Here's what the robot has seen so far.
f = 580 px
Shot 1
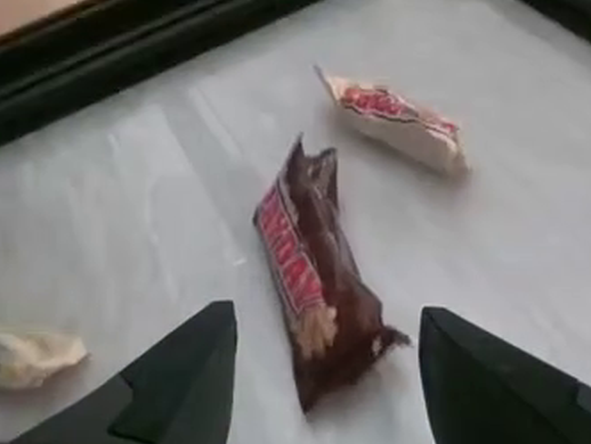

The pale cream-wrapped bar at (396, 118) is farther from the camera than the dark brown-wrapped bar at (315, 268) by 45 mm.
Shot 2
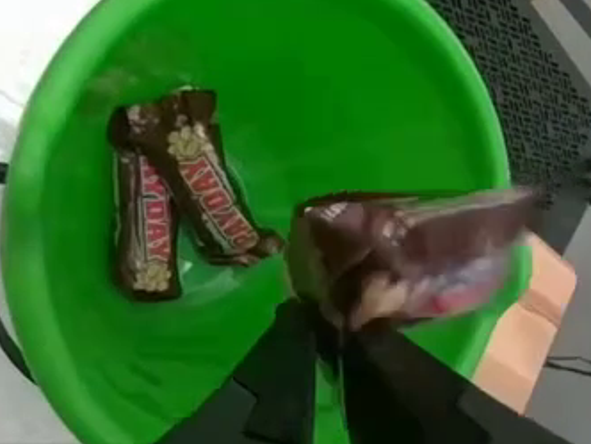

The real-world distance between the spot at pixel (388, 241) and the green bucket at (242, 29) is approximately 127 mm.
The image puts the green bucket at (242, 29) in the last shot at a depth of 199 mm.
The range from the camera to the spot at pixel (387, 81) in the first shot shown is 251 mm.
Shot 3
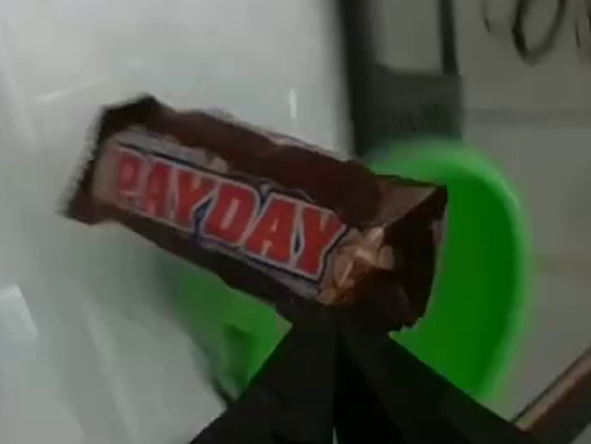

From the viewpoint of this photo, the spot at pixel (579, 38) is 2070 mm away.
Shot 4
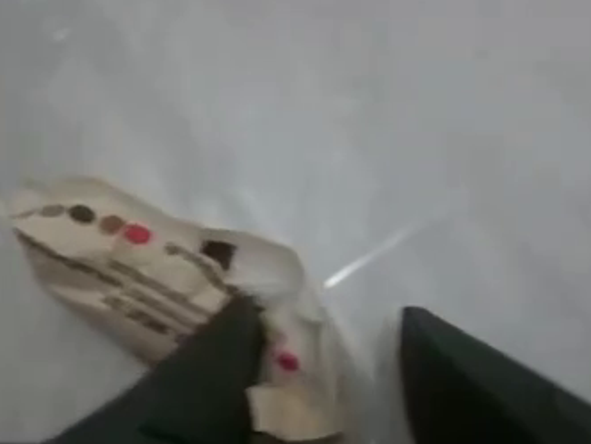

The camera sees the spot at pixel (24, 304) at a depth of 107 mm.
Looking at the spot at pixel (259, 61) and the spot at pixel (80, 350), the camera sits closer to the spot at pixel (80, 350).
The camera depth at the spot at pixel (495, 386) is 74 mm.
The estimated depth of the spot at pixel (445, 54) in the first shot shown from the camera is 256 mm.
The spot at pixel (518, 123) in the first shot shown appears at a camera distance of 224 mm.
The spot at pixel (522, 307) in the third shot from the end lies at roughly 421 mm from the camera.
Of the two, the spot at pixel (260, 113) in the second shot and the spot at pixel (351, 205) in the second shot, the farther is the spot at pixel (260, 113) in the second shot.
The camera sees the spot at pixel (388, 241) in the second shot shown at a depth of 98 mm.
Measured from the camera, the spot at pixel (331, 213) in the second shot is 99 mm away.
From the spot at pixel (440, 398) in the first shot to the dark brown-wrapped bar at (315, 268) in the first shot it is 80 mm.
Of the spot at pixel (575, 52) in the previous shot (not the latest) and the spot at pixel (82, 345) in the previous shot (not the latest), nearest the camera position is the spot at pixel (82, 345) in the previous shot (not the latest).
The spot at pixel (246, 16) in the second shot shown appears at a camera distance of 189 mm.
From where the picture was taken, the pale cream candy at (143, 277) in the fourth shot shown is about 107 mm away.
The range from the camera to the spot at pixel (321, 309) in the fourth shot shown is 108 mm.
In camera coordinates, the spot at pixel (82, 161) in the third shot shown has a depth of 277 mm.
